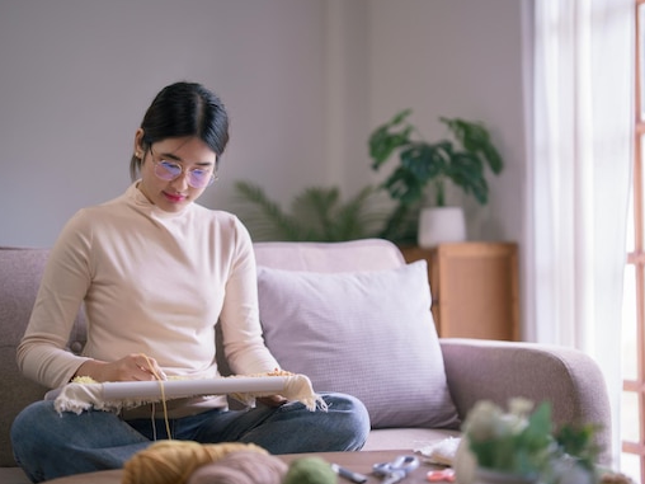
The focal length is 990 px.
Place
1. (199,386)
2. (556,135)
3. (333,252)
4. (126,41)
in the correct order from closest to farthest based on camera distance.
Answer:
(199,386) → (333,252) → (556,135) → (126,41)

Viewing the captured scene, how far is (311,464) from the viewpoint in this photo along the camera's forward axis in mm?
1134

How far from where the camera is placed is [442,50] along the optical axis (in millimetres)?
3917

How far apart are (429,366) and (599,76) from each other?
1.20 meters

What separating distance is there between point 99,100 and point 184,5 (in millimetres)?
542

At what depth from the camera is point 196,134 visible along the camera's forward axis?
1.95m

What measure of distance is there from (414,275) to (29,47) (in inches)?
75.5

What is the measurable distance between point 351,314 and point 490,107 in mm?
1572

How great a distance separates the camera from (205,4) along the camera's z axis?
13.3 ft

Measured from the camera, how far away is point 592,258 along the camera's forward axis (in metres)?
3.07

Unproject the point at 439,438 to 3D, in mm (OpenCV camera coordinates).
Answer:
(261, 437, 2198)

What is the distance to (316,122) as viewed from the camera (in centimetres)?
430

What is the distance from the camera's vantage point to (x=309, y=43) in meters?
4.29

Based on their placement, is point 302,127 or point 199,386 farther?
point 302,127

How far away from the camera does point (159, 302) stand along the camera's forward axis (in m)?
1.99

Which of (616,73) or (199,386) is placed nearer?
(199,386)

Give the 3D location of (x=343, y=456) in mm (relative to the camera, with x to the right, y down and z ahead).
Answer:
(33, 335, 1549)

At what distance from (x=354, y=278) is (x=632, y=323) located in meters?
1.12

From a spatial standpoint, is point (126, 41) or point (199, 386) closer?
point (199, 386)

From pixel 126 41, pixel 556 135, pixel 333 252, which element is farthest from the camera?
pixel 126 41

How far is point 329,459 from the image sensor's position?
152cm

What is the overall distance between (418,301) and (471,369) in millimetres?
218

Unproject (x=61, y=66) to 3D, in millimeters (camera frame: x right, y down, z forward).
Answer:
(-979, -657, 3738)
